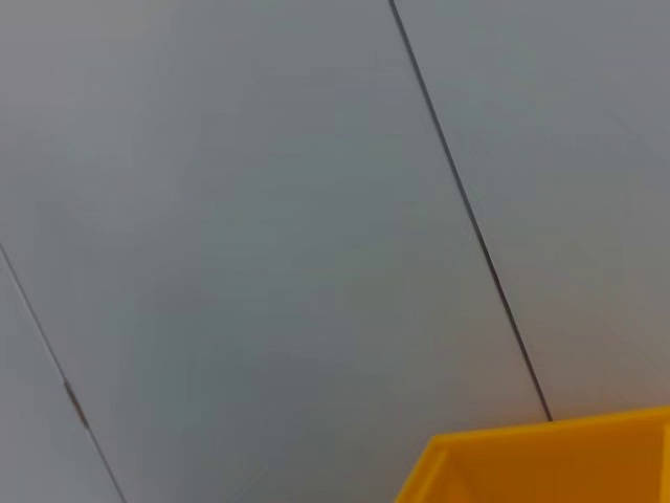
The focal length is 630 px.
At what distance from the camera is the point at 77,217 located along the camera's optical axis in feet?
1.62

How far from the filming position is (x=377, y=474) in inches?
17.44

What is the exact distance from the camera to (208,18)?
0.39 meters

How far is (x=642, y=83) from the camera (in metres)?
0.31

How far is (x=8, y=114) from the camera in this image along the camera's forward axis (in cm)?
49.4

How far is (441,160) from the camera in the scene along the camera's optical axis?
0.36 metres

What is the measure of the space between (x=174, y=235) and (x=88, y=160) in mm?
88

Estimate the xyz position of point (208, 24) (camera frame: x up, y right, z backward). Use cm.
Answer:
(14.1, -8.2, -39.5)

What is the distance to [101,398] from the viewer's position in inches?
21.65

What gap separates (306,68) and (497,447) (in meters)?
0.24

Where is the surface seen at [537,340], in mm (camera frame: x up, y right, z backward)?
(-51, 114, -371)

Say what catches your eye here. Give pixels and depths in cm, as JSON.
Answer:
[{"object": "trash can", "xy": [543, 461], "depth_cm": 34.6}]

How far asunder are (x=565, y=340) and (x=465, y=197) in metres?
0.10

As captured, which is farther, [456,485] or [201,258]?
[201,258]

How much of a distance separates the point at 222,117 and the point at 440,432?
24.8 centimetres

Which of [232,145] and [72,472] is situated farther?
[72,472]

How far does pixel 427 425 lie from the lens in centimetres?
41.5

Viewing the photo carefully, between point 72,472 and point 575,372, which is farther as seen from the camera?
point 72,472
